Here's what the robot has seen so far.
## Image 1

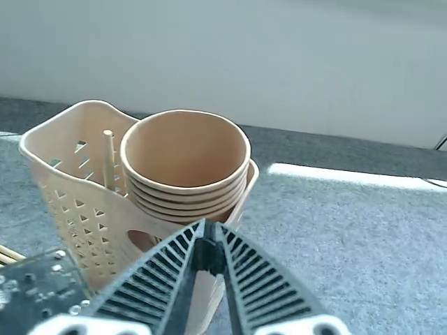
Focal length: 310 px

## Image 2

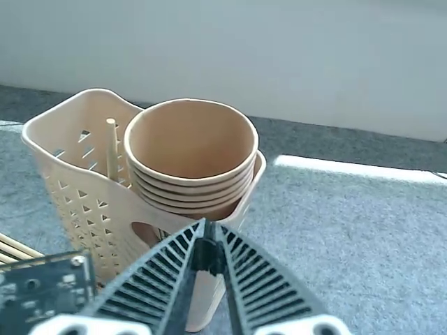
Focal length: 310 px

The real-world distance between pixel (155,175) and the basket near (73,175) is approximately 6.8 cm.
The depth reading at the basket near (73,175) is 18.8 cm.
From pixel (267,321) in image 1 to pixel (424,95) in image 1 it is 54.7 cm.
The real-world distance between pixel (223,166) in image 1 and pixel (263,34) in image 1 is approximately 30.2 cm.
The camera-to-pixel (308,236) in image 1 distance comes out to 37.8 cm.
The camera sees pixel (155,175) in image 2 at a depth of 15.2 cm.
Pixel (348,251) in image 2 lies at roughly 35.6 cm from the camera.
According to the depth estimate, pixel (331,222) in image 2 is 38.5 cm from the camera.
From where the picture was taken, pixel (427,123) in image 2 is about 54.3 cm away.
